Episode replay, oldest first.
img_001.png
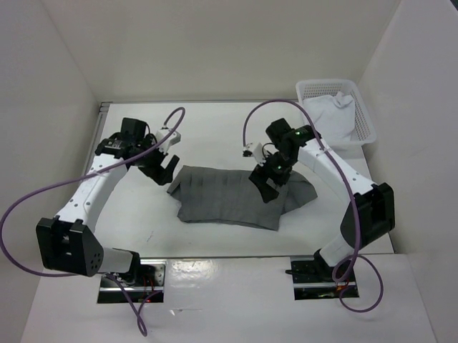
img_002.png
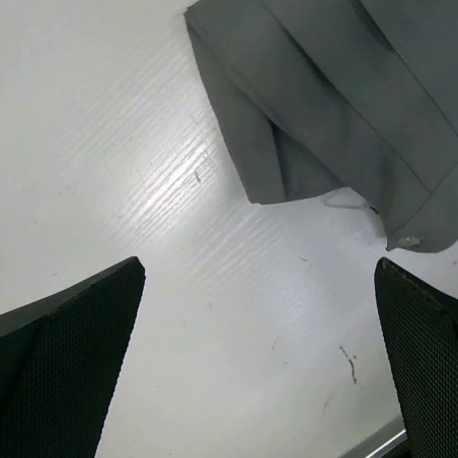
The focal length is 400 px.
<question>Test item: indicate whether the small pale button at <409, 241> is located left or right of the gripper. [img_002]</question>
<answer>Right.</answer>
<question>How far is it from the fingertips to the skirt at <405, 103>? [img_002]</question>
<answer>17.0 cm.</answer>
